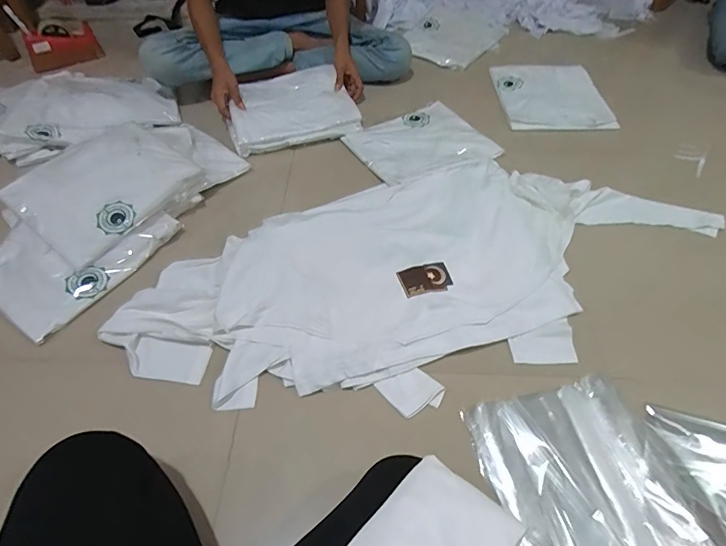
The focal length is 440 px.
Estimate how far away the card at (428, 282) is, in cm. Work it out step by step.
Endpoints: (400, 284), (449, 274)
Physical size ≈ 9.2 cm
Size in pixels = √((449 - 400)² + (284 - 274)²) = 50 px
Distance = focal length × physical size / size in pixels = 440 × 9.2 / 50 = 81.0 cm
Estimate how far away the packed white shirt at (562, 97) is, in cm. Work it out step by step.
Endpoints: (489, 68), (619, 127)
Physical size ≈ 40.0 cm
Size in pixels = √((619 - 489)² + (127 - 68)²) = 143 px
Distance = focal length × physical size / size in pixels = 440 × 40.0 / 143 = 123.1 cm
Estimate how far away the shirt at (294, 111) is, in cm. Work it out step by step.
Endpoints: (229, 134), (356, 104)
Physical size ≈ 34.7 cm
Size in pixels = √((356 - 229)² + (134 - 104)²) = 130 px
Distance = focal length × physical size / size in pixels = 440 × 34.7 / 130 = 117.4 cm
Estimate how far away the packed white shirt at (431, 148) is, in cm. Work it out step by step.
Endpoints: (341, 138), (503, 152)
Physical size ≈ 39.9 cm
Size in pixels = √((503 - 341)² + (152 - 138)²) = 163 px
Distance = focal length × physical size / size in pixels = 440 × 39.9 / 163 = 107.7 cm
